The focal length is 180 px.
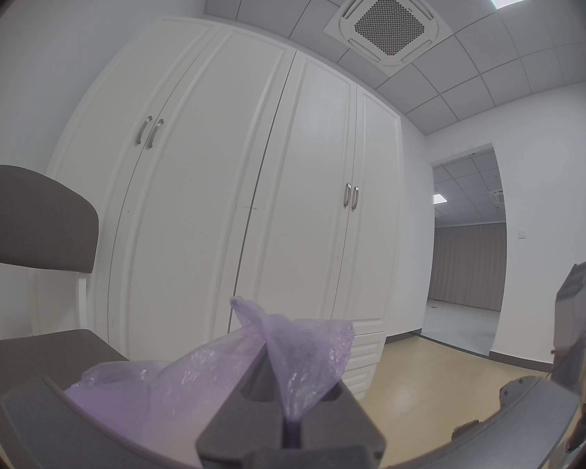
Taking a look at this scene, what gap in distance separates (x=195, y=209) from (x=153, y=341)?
17.37 inches

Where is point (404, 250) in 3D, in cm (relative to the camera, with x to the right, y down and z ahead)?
(119.8, 16.3, 175.6)

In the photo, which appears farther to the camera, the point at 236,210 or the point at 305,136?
the point at 305,136

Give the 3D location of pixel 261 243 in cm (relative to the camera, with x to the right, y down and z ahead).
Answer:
(-10.2, 2.8, 58.7)

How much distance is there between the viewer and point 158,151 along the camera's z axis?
1.507 ft

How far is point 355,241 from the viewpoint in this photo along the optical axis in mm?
753

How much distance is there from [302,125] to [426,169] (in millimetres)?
2406

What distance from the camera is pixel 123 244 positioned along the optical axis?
0.409 m

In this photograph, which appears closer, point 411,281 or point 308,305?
point 308,305

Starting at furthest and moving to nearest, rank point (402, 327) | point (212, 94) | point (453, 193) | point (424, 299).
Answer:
point (453, 193) → point (424, 299) → point (402, 327) → point (212, 94)

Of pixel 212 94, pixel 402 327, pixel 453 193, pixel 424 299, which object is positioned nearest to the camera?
pixel 212 94

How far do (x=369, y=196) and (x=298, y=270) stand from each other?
1.592 ft

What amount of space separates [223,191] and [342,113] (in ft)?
2.245

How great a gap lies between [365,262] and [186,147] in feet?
2.710

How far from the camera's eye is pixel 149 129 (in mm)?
441

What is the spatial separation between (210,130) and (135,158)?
26.5 centimetres

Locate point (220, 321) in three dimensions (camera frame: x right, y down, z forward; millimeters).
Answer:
(-231, 275, 517)

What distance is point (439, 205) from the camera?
14.202 ft

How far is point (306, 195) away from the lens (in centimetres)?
66.4

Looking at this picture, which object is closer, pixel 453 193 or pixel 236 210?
pixel 236 210

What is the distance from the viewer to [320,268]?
677 millimetres

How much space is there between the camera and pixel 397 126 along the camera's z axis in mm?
964

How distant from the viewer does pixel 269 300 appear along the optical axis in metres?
0.589
